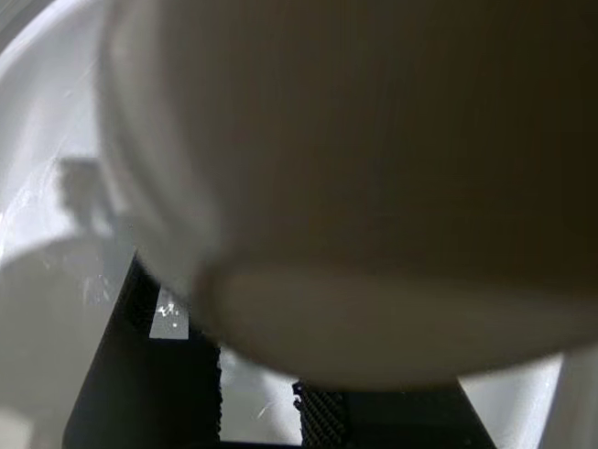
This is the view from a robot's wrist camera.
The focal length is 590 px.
What is the depth value of point 11,12? Round it.
~18 centimeters
Say the depth of point 2,334. Round it.
~25 centimeters
Does point 28,424 fall at a range of less than 50 centimeters from the camera? Answer yes or no.
Yes
the camera and point 33,153 more than 10 centimeters apart? Answer yes or no.
Yes
How far is point 69,82 from me, looking through this camera? Round it.
~24 centimeters
